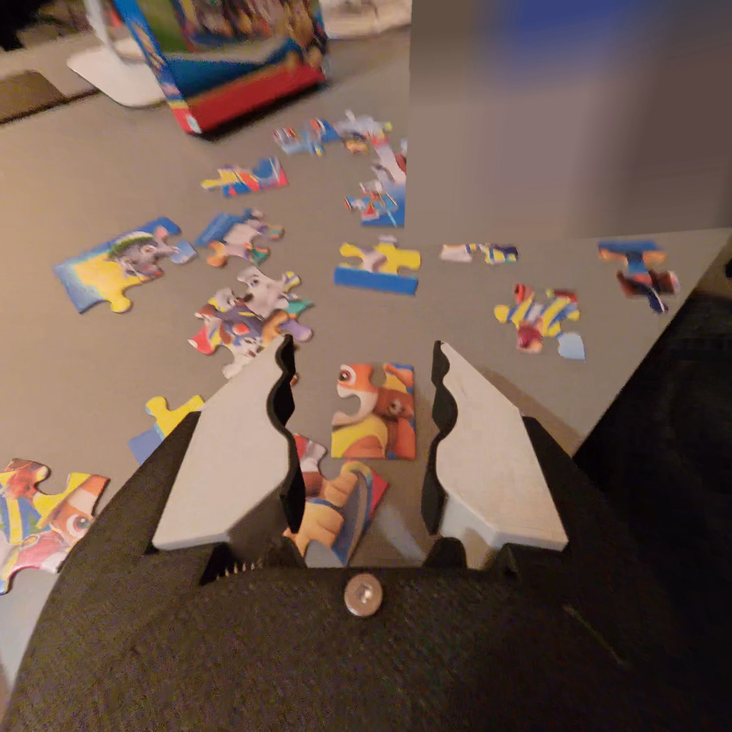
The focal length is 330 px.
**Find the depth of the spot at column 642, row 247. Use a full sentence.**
The spot at column 642, row 247 has a depth from the camera of 25.8 centimetres.

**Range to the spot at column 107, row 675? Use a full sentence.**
The image puts the spot at column 107, row 675 at a depth of 4.2 centimetres.

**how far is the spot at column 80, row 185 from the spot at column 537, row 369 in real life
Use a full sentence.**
distance from the spot at column 537, row 369 to the spot at column 80, row 185 is roughly 40.6 centimetres

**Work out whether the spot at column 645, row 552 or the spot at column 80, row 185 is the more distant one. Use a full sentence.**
Of the spot at column 645, row 552 and the spot at column 80, row 185, the one with the larger depth is the spot at column 80, row 185.

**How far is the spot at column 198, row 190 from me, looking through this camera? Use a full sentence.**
Measured from the camera, the spot at column 198, row 190 is 29.2 centimetres away.

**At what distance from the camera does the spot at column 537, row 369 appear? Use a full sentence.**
The distance between the lens and the spot at column 537, row 369 is 20.5 centimetres.

